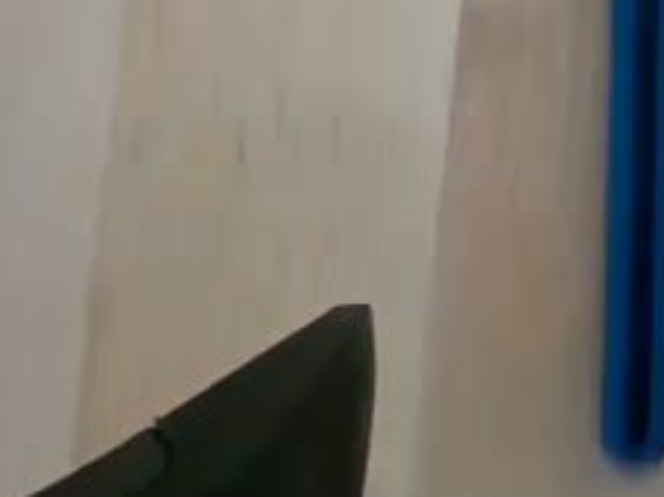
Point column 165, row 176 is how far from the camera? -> 14 cm
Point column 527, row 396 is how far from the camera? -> 14 cm
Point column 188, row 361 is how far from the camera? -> 14 cm
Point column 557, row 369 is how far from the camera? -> 14 cm
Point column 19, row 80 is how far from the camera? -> 14 cm
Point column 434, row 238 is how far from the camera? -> 14 cm
